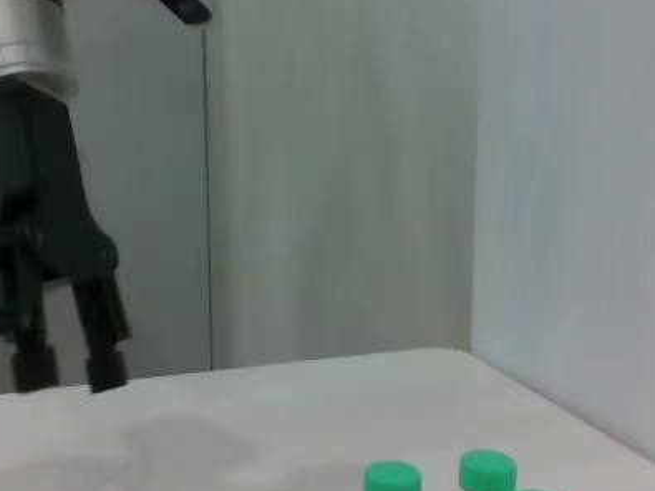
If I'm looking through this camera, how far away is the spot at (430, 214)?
approximately 113.5 cm
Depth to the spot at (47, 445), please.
approximately 74.6 cm
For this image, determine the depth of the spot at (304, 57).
approximately 142.4 cm
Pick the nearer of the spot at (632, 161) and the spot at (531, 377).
the spot at (632, 161)
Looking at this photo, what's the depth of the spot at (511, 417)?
approximately 83.2 cm
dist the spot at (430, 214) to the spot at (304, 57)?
approximately 40.1 cm
